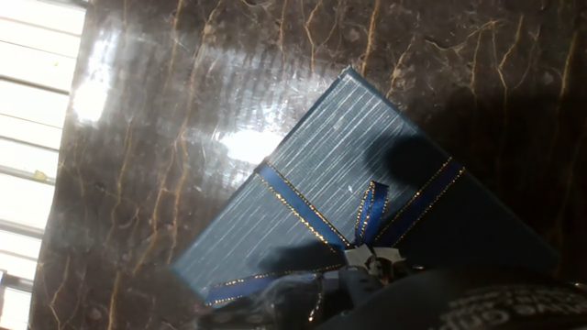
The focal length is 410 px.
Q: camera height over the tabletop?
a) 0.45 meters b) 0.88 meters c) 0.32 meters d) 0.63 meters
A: c
